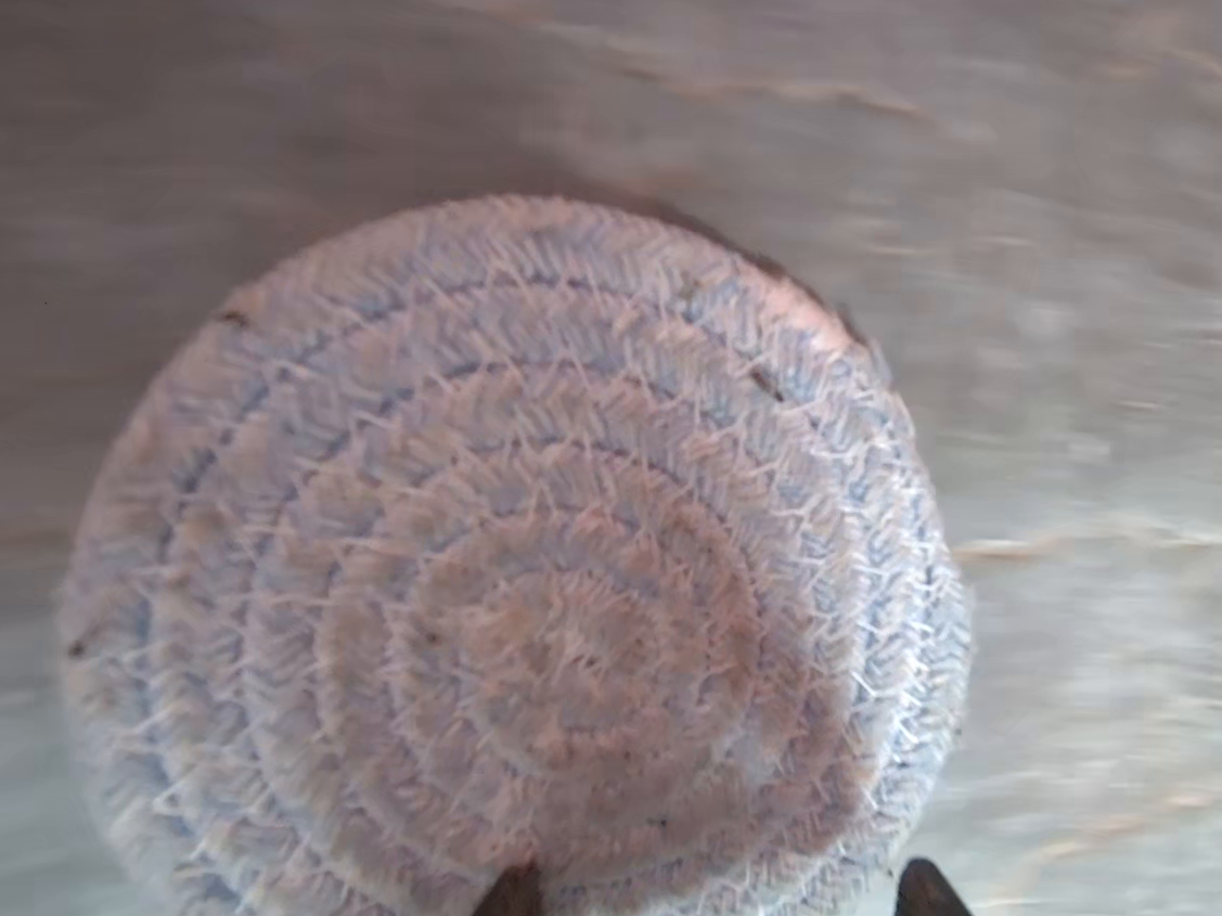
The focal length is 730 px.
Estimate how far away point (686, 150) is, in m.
0.087
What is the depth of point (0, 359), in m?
0.073
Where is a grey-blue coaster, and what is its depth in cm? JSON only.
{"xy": [515, 608], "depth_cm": 8.7}
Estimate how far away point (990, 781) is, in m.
0.120
